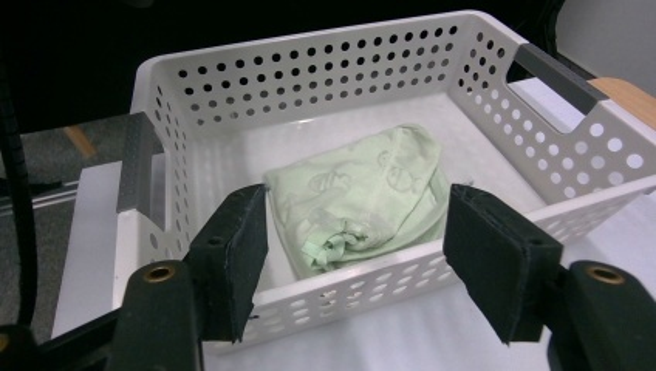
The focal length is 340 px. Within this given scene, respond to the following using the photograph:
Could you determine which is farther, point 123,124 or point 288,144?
point 123,124

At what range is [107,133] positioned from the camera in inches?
52.60

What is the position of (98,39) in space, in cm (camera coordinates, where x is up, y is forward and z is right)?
(42.7, 97.6, -67.1)

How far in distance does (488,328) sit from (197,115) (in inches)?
10.69

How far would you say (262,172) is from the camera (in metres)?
0.285

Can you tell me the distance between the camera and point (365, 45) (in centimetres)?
29.3

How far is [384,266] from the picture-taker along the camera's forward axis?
14.3 cm

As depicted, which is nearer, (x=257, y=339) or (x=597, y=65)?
(x=257, y=339)

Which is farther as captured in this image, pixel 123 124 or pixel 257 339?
pixel 123 124

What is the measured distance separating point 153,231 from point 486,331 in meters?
0.200

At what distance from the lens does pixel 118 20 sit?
3.119 ft

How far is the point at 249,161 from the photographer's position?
0.962 ft

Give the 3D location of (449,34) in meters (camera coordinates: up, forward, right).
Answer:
(0.137, 0.305, 0.111)

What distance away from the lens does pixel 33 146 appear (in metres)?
1.307

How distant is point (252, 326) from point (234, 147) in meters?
0.178

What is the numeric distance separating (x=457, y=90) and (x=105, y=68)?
1125 millimetres

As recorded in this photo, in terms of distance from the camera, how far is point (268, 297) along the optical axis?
135 mm
